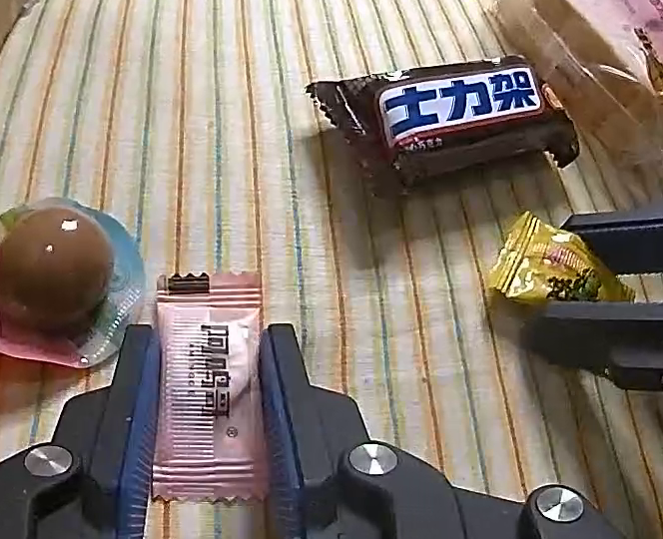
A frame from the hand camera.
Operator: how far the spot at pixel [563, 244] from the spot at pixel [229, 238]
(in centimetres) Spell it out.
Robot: Eight centimetres
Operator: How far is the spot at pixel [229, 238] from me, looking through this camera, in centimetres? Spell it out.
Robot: Fourteen centimetres
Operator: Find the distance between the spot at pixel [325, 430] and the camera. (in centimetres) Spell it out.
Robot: Nine centimetres
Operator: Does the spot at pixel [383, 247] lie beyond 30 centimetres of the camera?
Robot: No
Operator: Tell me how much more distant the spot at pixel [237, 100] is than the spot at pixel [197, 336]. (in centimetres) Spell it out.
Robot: Four centimetres
